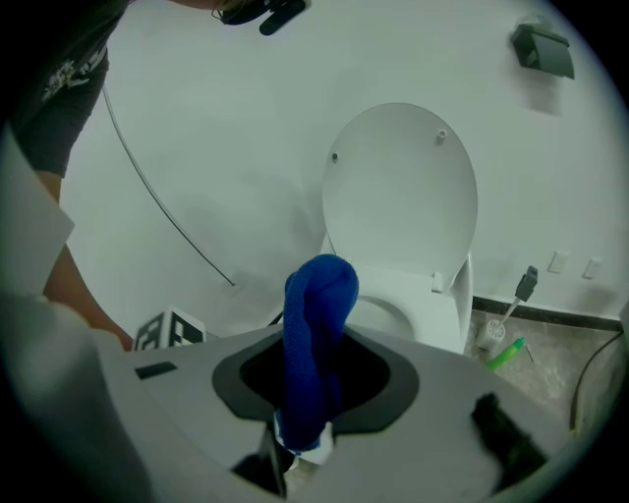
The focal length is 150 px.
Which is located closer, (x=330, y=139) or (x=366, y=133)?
(x=366, y=133)

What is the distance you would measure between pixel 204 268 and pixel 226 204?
0.279 metres

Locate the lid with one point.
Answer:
[403, 186]

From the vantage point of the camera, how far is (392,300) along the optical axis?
0.986ft

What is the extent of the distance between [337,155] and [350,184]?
79 mm

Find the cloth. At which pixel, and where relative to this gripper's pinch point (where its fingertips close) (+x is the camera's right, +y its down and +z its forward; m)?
(316, 304), offset (0.008, -0.022, -0.025)

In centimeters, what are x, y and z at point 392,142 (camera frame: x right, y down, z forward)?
(16.2, -22.7, 25.2)

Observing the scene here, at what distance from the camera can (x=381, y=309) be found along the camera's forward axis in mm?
379

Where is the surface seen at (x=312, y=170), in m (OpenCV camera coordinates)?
(-0.020, -0.420, 0.725)

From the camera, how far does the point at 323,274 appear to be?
83mm

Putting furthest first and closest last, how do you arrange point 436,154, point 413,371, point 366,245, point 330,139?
point 330,139 > point 366,245 > point 436,154 > point 413,371

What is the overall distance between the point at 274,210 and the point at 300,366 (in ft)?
2.448

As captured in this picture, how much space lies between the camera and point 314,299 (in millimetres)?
83

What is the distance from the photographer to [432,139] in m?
0.191

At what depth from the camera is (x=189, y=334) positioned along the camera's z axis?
0.122 metres

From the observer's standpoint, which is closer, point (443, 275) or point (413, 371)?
point (413, 371)

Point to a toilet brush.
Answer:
(498, 325)

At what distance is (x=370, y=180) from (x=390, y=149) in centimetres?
8.3

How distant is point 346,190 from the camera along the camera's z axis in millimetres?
359

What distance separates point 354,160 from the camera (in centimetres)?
31.8
